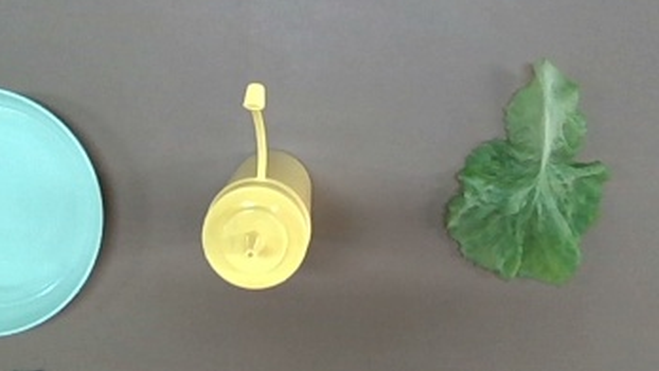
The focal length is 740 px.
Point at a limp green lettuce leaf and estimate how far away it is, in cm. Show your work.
Pixel: (523, 211)
Edge pixels: (498, 276), (569, 82)
Size in the image = √((569 − 498)² + (276 − 82)²) = 207 px
True size ≈ 16.2 cm
Depth = focal length × true size / size in the image = 740 × 16.2 / 207 = 57.9 cm
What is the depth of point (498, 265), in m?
0.577
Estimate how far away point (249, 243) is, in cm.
41.6
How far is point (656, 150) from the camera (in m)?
0.575
